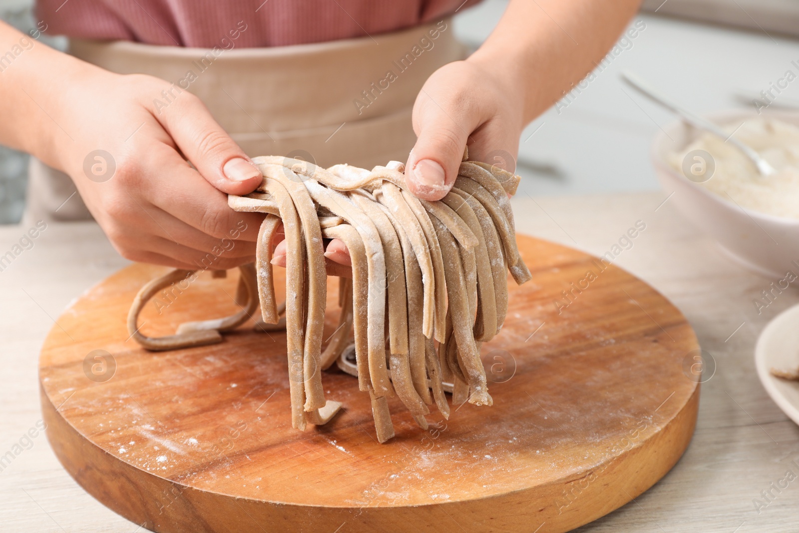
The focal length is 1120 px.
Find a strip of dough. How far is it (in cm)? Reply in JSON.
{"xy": [291, 297], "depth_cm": 56.5}
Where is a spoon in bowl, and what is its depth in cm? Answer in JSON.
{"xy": [697, 121], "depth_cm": 83.7}
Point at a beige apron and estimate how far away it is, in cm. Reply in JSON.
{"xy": [281, 99], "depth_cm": 77.2}
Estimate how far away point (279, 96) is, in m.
0.770
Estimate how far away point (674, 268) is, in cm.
80.1
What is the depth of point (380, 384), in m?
0.569
